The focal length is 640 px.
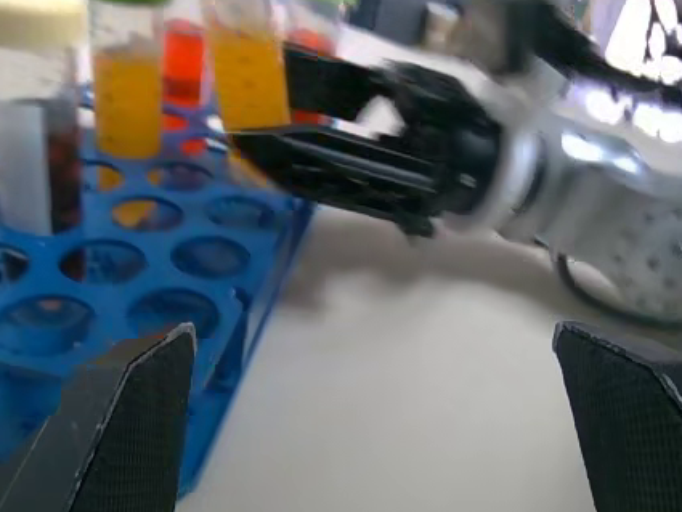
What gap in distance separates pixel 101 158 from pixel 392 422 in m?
0.16

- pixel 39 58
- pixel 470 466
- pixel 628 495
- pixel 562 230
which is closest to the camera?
pixel 628 495

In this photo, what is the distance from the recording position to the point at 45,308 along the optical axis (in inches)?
7.53

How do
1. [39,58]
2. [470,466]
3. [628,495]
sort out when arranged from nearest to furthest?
[628,495]
[39,58]
[470,466]

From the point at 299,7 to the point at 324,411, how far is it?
188 millimetres

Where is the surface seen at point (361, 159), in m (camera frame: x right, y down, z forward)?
(0.008, -0.038, 0.257)

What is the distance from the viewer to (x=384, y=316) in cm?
28.5

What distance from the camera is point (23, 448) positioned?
0.07 m

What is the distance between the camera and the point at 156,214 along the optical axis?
24.6 centimetres

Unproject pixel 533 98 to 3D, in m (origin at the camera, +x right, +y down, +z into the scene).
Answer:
(0.083, -0.068, 0.281)

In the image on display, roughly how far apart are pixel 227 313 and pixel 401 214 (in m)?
0.10

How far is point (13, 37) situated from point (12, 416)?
0.11 metres

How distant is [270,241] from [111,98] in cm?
9.5

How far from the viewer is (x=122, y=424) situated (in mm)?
71

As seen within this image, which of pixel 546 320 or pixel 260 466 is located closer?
pixel 260 466

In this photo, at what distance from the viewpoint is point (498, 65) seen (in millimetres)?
272

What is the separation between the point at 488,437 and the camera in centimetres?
23.5

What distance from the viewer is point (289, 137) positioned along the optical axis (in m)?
0.25

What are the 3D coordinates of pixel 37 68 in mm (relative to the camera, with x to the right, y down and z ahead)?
(-89, -55, 184)

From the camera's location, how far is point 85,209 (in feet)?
0.76

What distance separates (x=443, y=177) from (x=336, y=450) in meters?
0.12

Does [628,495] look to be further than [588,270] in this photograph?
No
